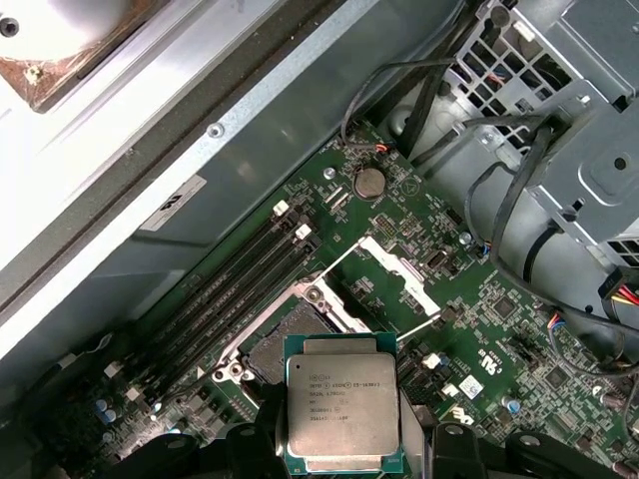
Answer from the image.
is the camera less than 10cm away from the cpu cover at (410, 282)
(Y/N)
=> N
is the camera less than 20cm away from the spot at (141, 146)
(Y/N)
=> Y
is the camera less than 50cm away from the spot at (447, 180)
(Y/N)
=> Y
is the camera less than 10cm away from the spot at (310, 180)
(Y/N)
=> N
is the camera less than 16cm away from the spot at (100, 213)
(Y/N)
=> Y
is the camera less than 11cm away from the spot at (177, 237)
(Y/N)
=> N
How far do you reckon the cpu cover at (410, 282) is from the spot at (177, 237)? Reply in plain English.
=> Around 15.1cm, point to point.
which one is more distant the spot at (535, 124) or the spot at (380, 105)
Reply in plain English.
=> That's the spot at (380, 105).
